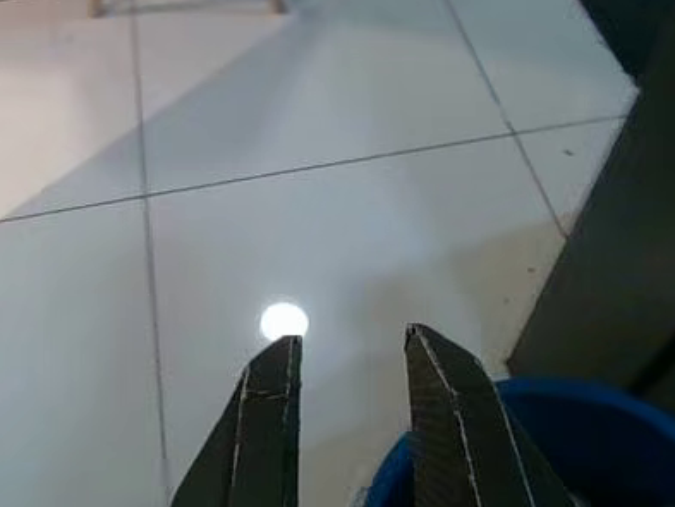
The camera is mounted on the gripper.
(1) Give an estimate of the distance between the point at (452, 43) and the point at (531, 231). Use centimetres. Reply in plain English.
Solution: Approximately 37.3 centimeters.
(2) How far apart are the point at (121, 119) and the point at (103, 128) in real space, point to point? Use centimetres. Reply in plain English.
Solution: Close to 3.0 centimeters.
(3) Camera-to-point at (459, 189) range? Use centimetres. Reply in plain English.
Solution: Looks like 98.2 centimeters.
(4) camera to the point at (121, 119) distance pls
Use centimetres. Reply in plain English.
Solution: Maybe 105.5 centimeters.
(5) Please estimate how far the point at (330, 184) lies from the point at (31, 280). Use centimetres. Reply in plain English.
Solution: Looks like 42.5 centimeters.
(6) which one is more distant the point at (531, 231) or the point at (452, 43)
Reply in plain English.
Solution: That's the point at (452, 43).
(7) How far into the scene is the point at (31, 280), counting from the camera? Use centimetres. Reply in plain English.
Solution: Depth: 89.4 centimeters.
